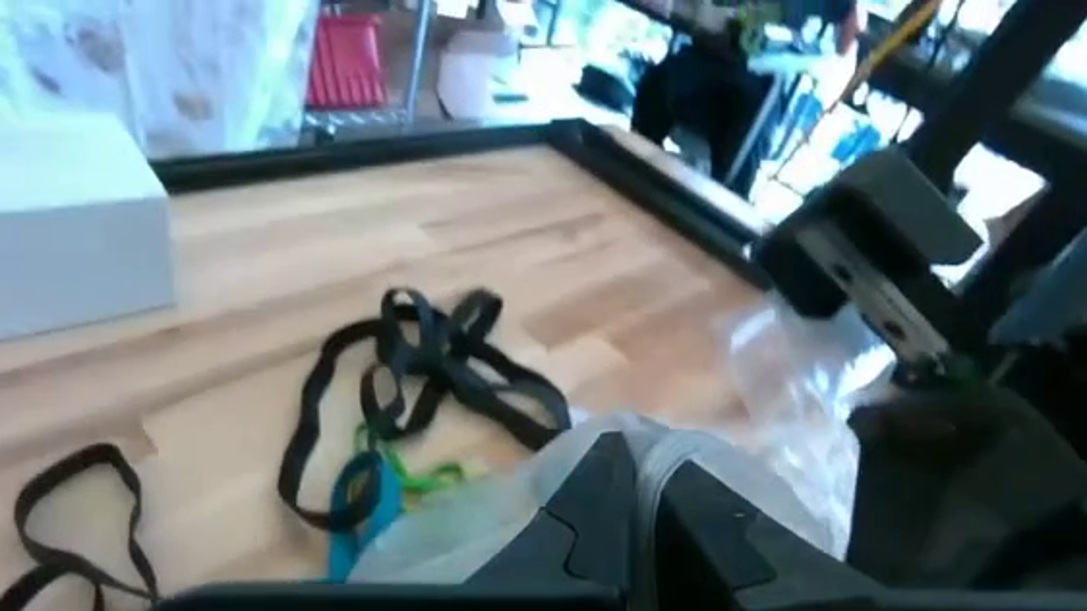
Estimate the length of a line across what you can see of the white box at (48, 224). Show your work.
True size ~ 12.9 cm
Edges: (46, 114), (50, 329)
Size in pixels = sqrt((50 - 46)**2 + (329 - 114)**2) = 215 px
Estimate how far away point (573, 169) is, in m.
0.758
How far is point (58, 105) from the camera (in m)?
1.236
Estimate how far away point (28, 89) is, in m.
1.188
